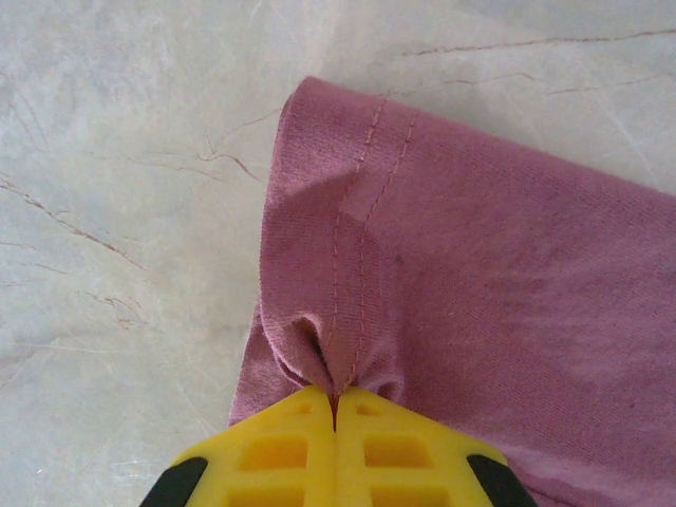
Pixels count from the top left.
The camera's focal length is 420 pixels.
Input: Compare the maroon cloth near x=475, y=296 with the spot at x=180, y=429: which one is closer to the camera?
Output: The maroon cloth near x=475, y=296 is in front.
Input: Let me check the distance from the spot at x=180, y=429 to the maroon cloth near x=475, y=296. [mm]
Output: Estimated: 89 mm.
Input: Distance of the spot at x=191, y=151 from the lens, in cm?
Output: That's 9.2 cm.
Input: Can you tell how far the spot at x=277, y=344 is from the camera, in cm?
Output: The spot at x=277, y=344 sits about 9.0 cm away.
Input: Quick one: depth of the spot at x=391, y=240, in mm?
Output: Roughly 88 mm from the viewpoint.
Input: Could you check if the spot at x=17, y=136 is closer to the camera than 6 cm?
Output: no
